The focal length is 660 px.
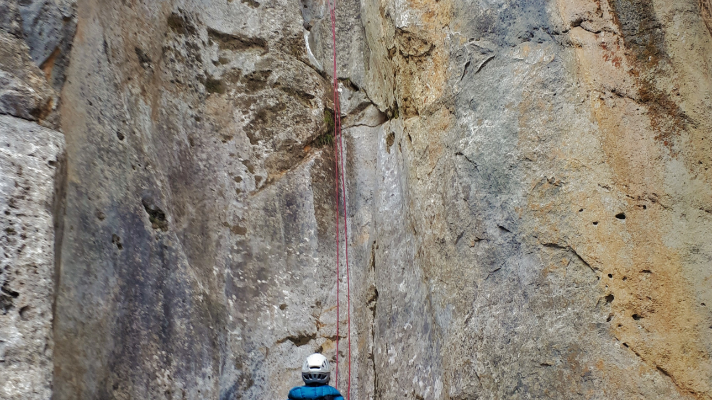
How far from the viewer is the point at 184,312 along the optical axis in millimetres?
6134

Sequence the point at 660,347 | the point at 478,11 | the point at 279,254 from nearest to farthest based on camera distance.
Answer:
the point at 660,347, the point at 478,11, the point at 279,254

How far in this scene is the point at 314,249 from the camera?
7260 millimetres

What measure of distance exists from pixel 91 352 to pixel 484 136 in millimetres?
3587

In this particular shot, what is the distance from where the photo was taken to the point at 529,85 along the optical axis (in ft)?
17.9

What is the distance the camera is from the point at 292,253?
283 inches

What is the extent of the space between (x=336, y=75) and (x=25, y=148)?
449 centimetres

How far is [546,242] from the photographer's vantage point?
200 inches

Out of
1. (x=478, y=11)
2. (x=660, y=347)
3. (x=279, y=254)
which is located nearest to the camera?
(x=660, y=347)

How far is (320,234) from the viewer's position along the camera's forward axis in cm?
734

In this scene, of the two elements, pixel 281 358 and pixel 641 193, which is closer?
pixel 641 193

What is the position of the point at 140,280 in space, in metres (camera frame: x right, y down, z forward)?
(-1.87, 0.70, 5.73)

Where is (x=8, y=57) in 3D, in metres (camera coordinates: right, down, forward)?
(-2.43, -1.00, 4.58)

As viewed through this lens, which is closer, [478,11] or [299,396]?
[299,396]

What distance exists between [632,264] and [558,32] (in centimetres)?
203

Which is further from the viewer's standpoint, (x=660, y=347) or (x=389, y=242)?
(x=389, y=242)

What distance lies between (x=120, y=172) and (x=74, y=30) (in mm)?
1258

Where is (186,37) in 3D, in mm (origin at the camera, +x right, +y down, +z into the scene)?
(-1942, -1866, 7498)

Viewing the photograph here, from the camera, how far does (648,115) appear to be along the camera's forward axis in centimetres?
508

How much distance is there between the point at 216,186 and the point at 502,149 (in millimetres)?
3212

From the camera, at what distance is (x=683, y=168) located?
16.1ft

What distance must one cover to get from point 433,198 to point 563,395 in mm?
2106

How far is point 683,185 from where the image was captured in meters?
4.86
